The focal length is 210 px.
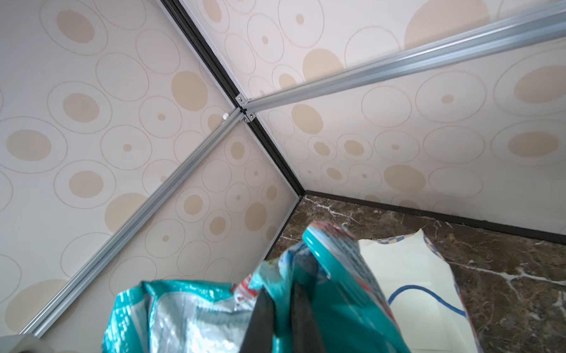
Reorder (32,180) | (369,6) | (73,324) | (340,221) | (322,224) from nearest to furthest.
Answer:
1. (322,224)
2. (369,6)
3. (32,180)
4. (73,324)
5. (340,221)

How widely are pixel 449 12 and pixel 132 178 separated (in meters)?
0.700

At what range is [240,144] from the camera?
0.748 meters

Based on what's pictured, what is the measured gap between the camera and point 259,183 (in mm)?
822

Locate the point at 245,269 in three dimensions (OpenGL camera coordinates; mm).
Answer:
(-144, -328, -802)

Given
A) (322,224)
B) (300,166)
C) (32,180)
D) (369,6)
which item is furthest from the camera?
(300,166)

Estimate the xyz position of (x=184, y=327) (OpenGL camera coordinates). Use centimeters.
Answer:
(-4.3, -6.1, -9.2)

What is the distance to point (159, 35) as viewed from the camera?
1.825 ft

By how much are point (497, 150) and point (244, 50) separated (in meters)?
0.599

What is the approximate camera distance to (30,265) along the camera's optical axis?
0.428 meters

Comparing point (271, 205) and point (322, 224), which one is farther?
point (271, 205)

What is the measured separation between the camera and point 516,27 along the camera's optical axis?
26.4 cm

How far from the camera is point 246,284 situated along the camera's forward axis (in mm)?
96

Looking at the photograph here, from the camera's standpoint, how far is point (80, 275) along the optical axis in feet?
1.539

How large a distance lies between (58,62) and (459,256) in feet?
3.157

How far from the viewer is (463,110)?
0.393 meters

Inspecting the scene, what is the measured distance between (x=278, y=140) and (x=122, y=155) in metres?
0.470

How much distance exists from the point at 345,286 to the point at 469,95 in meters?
0.451

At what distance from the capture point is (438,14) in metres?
0.313

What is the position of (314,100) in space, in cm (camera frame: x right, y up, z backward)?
(8.3, 18.8, -56.2)

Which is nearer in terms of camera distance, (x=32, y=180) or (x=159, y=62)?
(x=32, y=180)

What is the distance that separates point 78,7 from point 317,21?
0.507 meters
